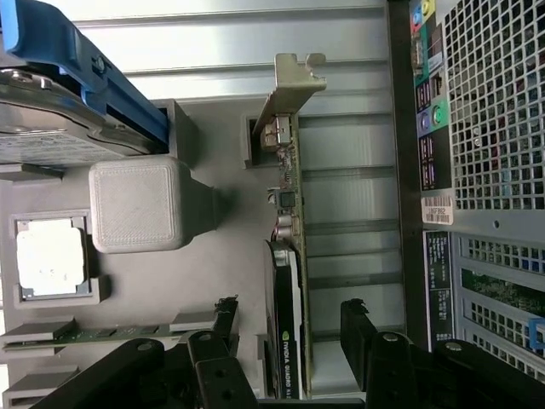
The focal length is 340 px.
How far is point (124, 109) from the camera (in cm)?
14.0
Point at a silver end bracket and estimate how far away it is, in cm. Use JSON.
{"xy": [293, 84], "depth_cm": 12.1}
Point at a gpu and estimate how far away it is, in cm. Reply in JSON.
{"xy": [288, 248], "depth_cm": 17.0}
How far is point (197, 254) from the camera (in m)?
0.24
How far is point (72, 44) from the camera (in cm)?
9.5
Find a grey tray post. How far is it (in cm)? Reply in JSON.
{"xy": [140, 204], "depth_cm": 9.9}
